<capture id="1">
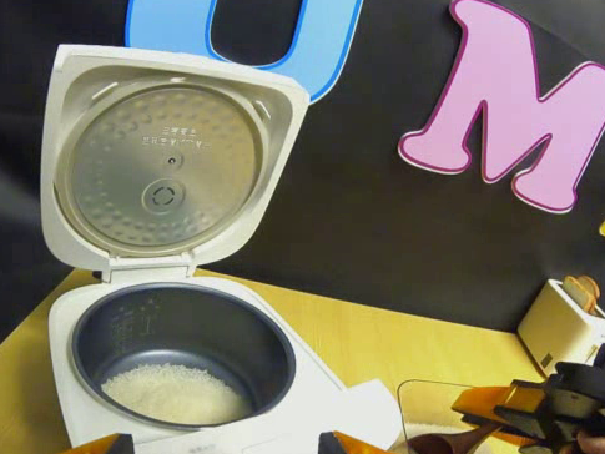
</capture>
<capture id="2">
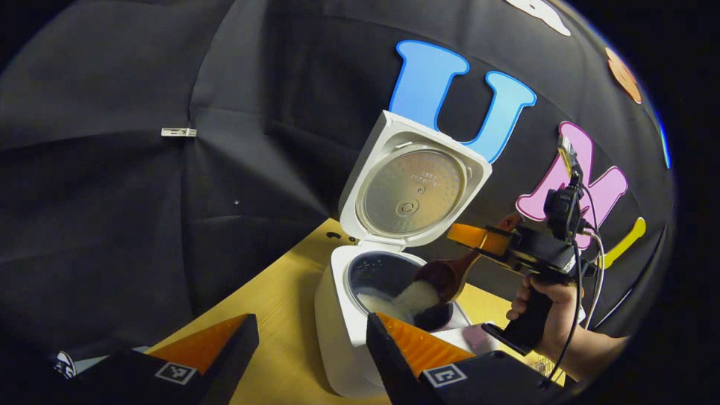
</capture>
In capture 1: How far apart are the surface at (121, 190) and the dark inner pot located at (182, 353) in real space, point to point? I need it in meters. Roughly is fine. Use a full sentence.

The distance separating the surface at (121, 190) and the dark inner pot located at (182, 353) is roughly 0.23 metres.

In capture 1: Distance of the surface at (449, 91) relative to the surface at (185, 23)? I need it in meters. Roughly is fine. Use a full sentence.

A straight line from the surface at (185, 23) to the surface at (449, 91) would be 0.35 metres long.

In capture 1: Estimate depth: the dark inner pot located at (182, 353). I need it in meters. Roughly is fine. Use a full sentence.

The scene depth at the dark inner pot located at (182, 353) is 0.43 metres.

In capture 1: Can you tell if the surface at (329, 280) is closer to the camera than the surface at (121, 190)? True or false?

False

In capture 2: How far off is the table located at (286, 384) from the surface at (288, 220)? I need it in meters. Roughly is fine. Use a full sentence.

The Euclidean distance from the surface at (288, 220) to the table located at (286, 384) measures 0.62 metres.

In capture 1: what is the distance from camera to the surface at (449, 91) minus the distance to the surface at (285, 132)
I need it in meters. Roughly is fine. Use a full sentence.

The extra depth of the surface at (449, 91) over the surface at (285, 132) is 0.10 metres.

